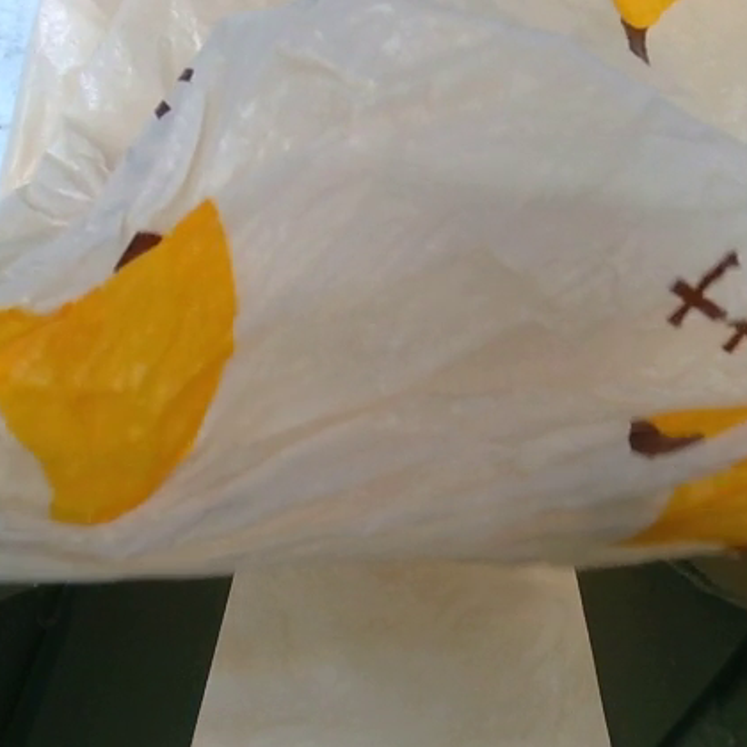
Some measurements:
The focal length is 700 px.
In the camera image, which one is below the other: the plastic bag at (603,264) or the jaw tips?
the jaw tips
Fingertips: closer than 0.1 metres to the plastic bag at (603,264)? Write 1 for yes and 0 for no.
1
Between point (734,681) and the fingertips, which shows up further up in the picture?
the fingertips
